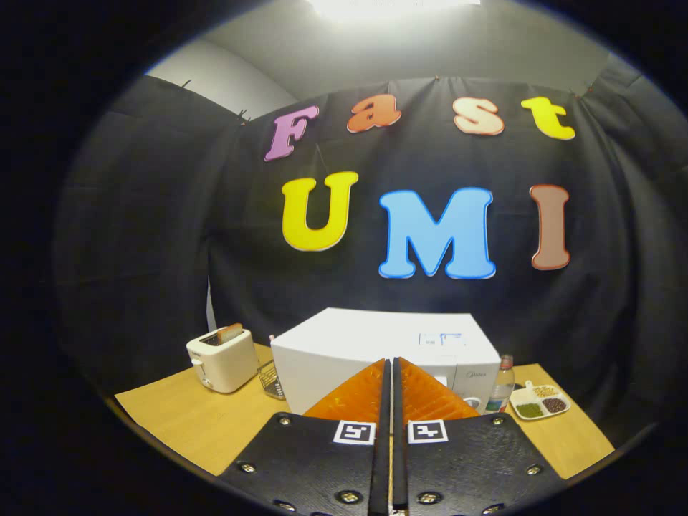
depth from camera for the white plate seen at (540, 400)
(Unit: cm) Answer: approx. 30.5 centimeters
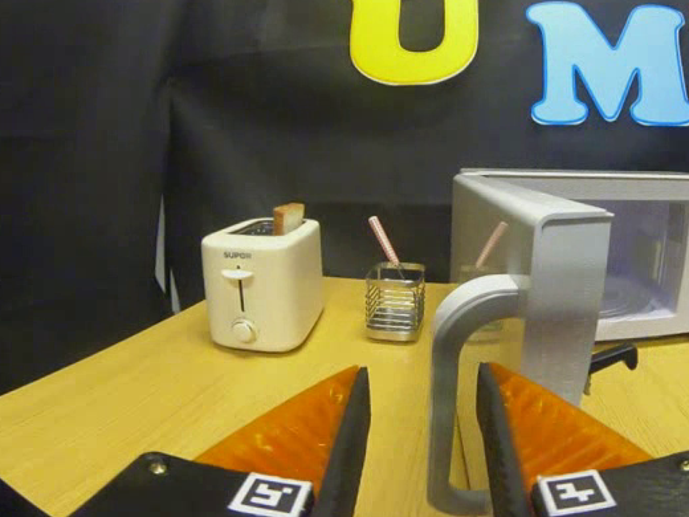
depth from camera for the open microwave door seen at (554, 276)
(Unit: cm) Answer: approx. 15.2 centimeters
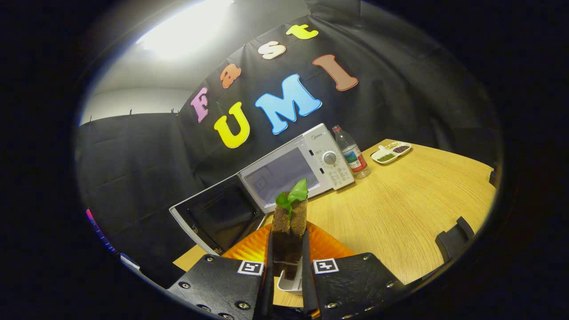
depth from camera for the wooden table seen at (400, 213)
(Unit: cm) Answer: approx. 21.3 centimeters
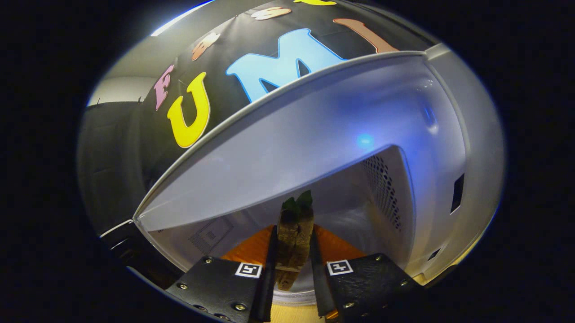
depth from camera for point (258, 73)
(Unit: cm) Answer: approx. 34.4 centimeters
